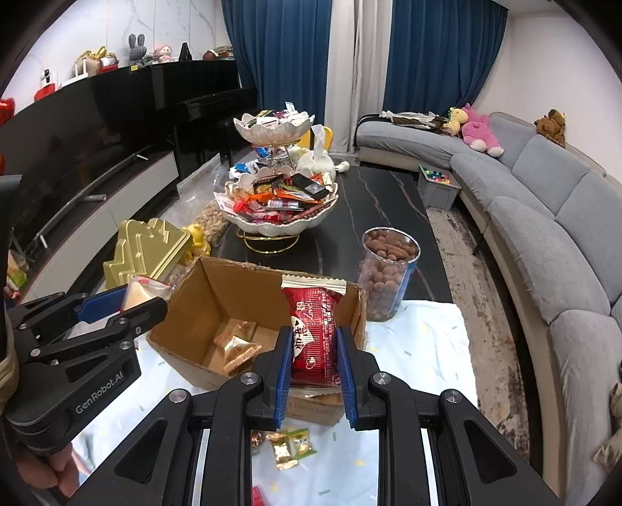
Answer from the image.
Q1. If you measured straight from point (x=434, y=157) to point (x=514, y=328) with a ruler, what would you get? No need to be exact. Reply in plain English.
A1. Best guess: 1.30 meters.

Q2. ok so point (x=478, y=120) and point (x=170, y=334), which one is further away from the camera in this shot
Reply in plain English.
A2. Farther: point (x=478, y=120)

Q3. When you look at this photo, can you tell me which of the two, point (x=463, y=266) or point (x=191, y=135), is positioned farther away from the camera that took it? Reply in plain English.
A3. Point (x=191, y=135), it's more distant.

